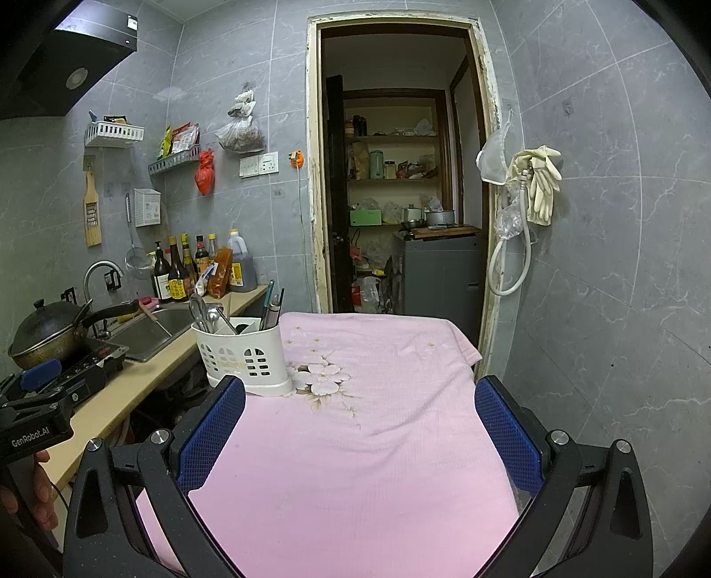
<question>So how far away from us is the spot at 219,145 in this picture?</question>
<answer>36.0in</answer>
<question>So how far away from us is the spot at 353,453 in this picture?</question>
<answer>12.9in</answer>
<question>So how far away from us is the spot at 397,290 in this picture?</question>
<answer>65.9in</answer>
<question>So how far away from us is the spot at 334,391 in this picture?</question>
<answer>18.2in</answer>
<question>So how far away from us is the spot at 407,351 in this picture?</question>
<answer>23.0in</answer>
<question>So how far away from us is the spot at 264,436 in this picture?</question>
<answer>14.0in</answer>
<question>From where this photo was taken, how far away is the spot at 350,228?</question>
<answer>90.2in</answer>
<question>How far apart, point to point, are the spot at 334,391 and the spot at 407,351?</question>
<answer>7.8in</answer>
